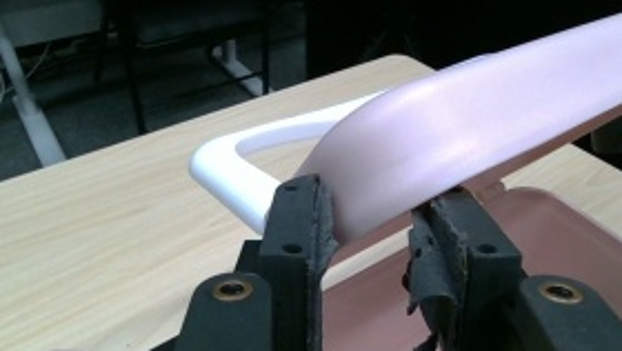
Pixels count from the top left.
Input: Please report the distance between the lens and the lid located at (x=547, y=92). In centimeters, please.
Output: 11.1 cm
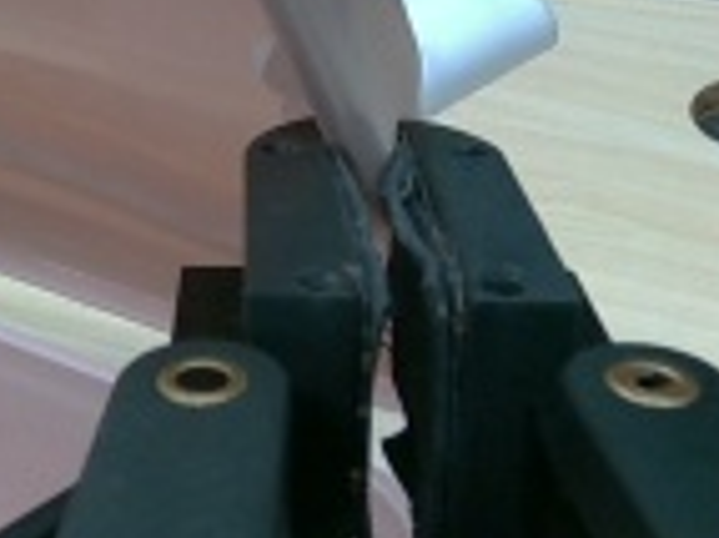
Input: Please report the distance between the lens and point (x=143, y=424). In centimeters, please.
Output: 6.5 cm
